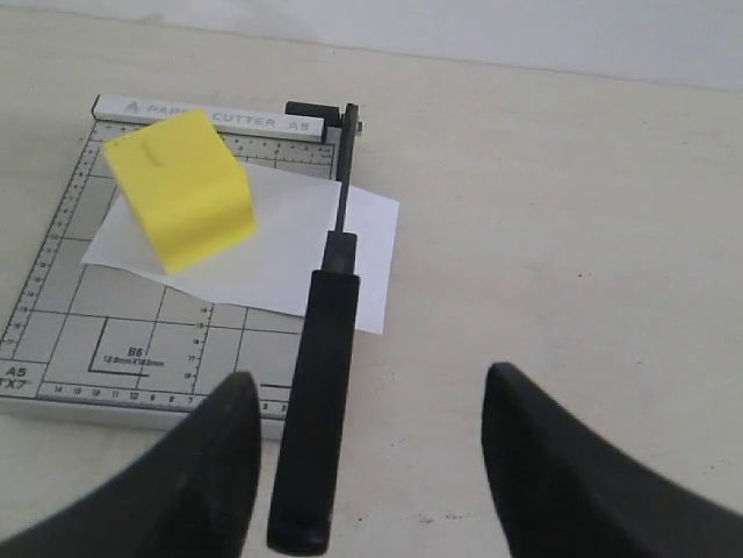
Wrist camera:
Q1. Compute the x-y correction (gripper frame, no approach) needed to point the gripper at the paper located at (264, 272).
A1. To center the paper located at (264, 272) on the tool axis, the gripper moves 0.064 meters to the left and 0.060 meters down.

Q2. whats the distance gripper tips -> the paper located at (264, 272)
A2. The gap between the jaw tips and the paper located at (264, 272) is about 0.243 meters.

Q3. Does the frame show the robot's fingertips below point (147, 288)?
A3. Yes.

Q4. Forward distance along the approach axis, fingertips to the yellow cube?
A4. Along the tool axis, the yellow cube sits beyond the tool tip by 0.206 meters.

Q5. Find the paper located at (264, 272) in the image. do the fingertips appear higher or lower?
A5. In the image, the fingertips appear lower than the paper located at (264, 272).

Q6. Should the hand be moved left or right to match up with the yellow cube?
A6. In the photo, the yellow cube is found to the left of the gripper.

